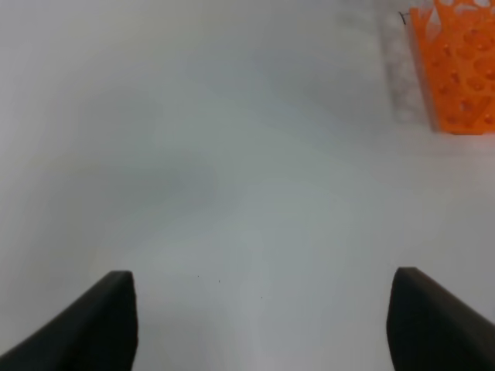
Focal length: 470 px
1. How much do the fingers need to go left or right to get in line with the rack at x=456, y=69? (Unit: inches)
Estimate: 6.7 in right.
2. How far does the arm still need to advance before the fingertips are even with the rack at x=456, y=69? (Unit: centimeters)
Around 30.2 cm to go.
